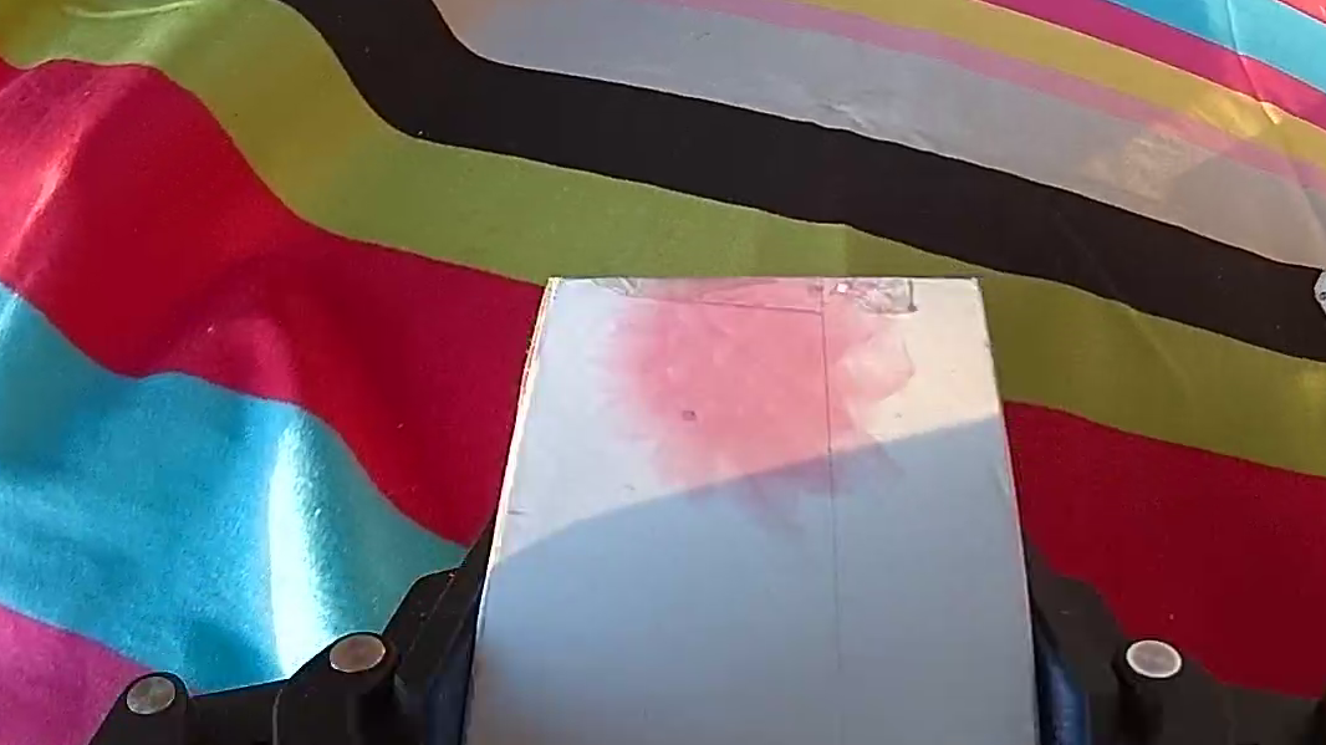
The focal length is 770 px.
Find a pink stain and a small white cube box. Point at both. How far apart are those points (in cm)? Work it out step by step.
Pink stain: at (748, 386), depth ~ 10.2 cm
Small white cube box: at (754, 694), depth ~ 7.6 cm
Gap in the image plane ~ 3.2 cm
Depth gap = 10.2 - 7.6 = 2.6 cm
Distance = sqrt(gap in the image plane**2 + depth gap**2) = sqrt(3.2**2 + 2.6**2) = 4.1 cm
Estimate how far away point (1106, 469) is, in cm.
16.0
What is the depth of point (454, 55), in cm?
22.8
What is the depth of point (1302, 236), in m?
0.23
